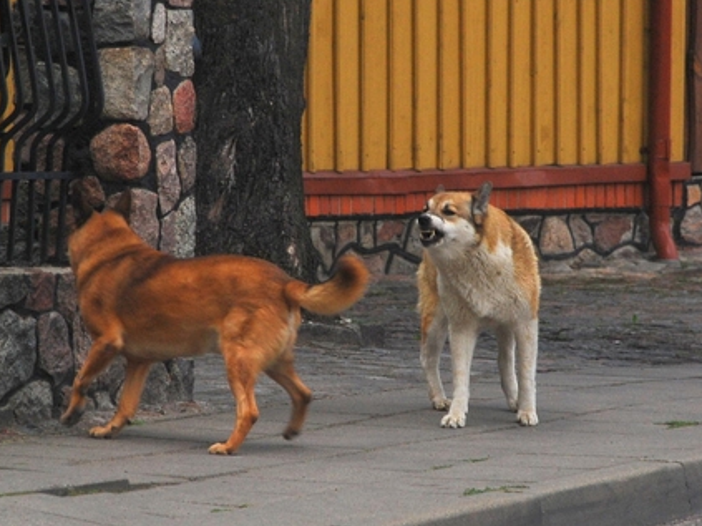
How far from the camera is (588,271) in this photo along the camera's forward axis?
3414 cm

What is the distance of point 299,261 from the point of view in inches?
979

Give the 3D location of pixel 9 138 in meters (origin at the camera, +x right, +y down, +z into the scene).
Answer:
(-1.53, -0.56, 18.07)

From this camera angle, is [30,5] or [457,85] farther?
[457,85]

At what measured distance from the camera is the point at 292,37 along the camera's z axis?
24899 millimetres

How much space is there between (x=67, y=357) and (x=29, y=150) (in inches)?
51.3

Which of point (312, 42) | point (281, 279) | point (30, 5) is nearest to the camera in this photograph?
point (281, 279)

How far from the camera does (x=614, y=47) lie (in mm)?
34819

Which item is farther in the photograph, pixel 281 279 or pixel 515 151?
pixel 515 151

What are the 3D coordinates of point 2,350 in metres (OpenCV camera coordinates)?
(-1.50, 0.38, 17.32)

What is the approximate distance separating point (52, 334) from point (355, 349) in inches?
254

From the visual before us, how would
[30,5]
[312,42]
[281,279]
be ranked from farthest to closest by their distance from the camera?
[312,42]
[30,5]
[281,279]

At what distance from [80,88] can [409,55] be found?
13.7 m

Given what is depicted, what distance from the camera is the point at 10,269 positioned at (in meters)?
17.9

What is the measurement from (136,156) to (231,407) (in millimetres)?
1431

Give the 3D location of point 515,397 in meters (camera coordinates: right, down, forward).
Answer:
(0.77, 0.63, 18.79)

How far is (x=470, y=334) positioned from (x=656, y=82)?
17.3 metres

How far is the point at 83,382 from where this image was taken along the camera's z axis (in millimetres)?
17012

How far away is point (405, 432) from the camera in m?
17.5

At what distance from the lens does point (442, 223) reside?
17.4 metres

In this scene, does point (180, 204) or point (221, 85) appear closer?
point (180, 204)

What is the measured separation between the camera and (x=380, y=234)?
32.1 meters

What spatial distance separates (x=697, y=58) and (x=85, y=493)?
2223 centimetres
